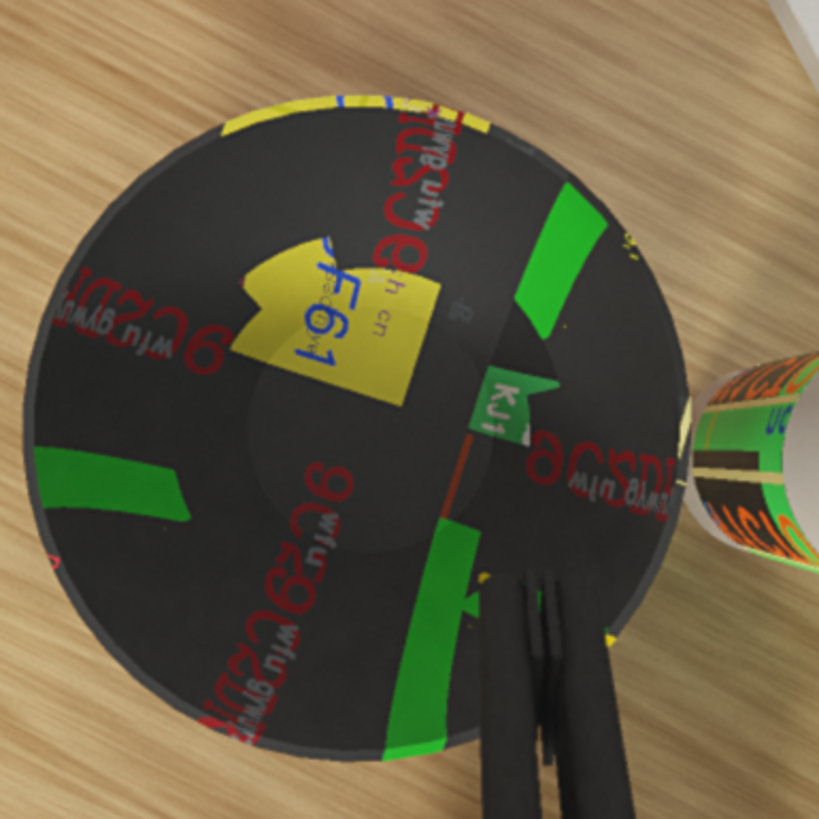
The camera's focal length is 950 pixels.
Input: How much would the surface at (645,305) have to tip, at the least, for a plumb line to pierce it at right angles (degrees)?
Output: 82
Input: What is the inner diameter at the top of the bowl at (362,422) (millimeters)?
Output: 120
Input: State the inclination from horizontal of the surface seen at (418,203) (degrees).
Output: 60
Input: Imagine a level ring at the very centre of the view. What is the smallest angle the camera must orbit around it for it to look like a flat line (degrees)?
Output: 88
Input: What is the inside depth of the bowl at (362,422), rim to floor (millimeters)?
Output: 56
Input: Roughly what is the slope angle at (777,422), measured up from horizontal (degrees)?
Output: 90
